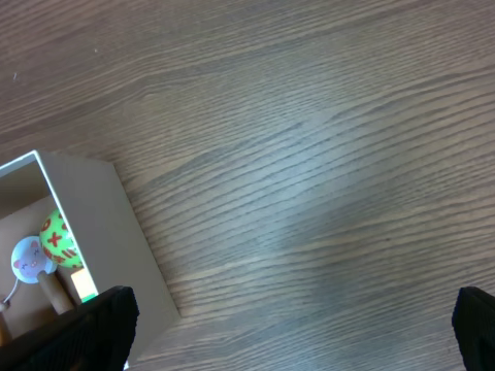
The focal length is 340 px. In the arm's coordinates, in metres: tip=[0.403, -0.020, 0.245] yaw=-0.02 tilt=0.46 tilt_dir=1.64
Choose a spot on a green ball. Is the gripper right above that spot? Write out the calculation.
Green ball: at (60, 248)
Going straight down, the gripper lands at: (301, 226)
Error right in the image ≈ -0.215 m
Error up in the image ≈ -0.016 m
Image right, in the arm's axes = (cos(yaw), sin(yaw)) = (cos(-0.02), sin(-0.02)) = (1.000, -0.020)
Image up, in the arm's axes = (-sin(yaw), cos(yaw)) = (0.020, 1.000)
Move = error right * image right + error up * image up = -0.215 * (1.000, -0.020) + (-0.016) * (0.020, 1.000) = (-0.215, -0.012) m
New position = tip + move = (0.403, -0.020) + (-0.215, -0.012) = (0.188, -0.032) m
Length of the move = sqrt((-0.215)^2 + (-0.012)^2) = 0.215 m
Lined up (within 0.02 m)? 0.215 >= 0.02, so no
